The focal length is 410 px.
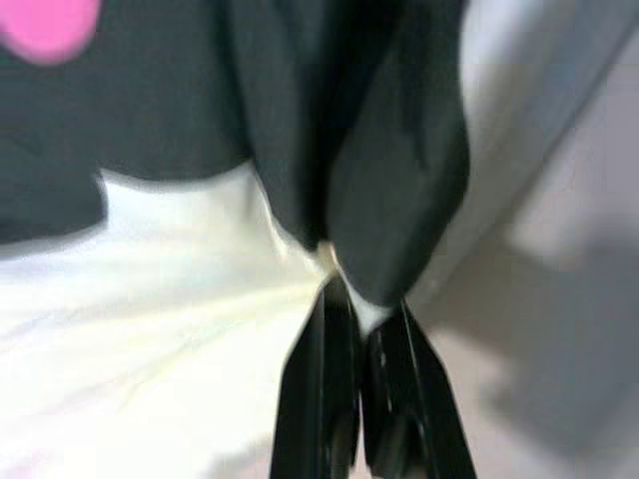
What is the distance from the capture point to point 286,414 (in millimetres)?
69

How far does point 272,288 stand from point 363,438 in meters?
0.05

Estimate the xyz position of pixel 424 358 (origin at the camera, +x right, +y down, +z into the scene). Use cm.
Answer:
(1.8, 2.2, 7.4)

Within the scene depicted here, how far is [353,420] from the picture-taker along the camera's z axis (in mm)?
70

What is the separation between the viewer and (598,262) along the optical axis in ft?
0.36

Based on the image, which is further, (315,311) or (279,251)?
(279,251)

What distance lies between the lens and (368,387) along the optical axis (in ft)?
0.24

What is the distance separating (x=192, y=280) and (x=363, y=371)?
67mm

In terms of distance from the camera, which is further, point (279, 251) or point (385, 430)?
point (279, 251)

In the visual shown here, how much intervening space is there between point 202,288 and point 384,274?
0.218ft

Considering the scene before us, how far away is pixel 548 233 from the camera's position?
10.9 centimetres

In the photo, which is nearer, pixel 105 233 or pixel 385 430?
pixel 385 430

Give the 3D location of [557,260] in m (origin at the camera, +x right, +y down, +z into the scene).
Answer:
(0.062, 0.006, 0.110)

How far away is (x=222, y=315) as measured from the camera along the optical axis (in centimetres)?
12.7

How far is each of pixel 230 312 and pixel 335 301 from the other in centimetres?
5.9

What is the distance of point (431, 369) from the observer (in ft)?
0.24

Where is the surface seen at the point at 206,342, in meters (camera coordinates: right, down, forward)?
(-0.038, 0.034, 0.133)

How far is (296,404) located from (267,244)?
0.05m

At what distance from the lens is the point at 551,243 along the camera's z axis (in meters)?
0.11

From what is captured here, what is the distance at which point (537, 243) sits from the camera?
11.0 cm
